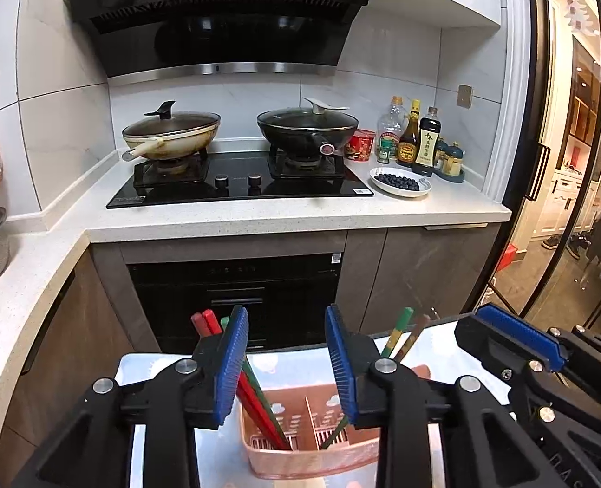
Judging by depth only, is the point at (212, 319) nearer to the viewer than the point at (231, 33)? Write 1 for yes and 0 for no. 1
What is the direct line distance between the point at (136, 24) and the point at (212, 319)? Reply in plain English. 99 cm or so.
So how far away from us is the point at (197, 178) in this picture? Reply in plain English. Estimated at 80 cm.
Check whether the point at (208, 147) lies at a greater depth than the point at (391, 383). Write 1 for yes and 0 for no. 1
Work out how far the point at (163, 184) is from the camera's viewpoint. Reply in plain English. Depth: 77 cm.
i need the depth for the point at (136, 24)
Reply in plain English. I'd estimate 60 cm.
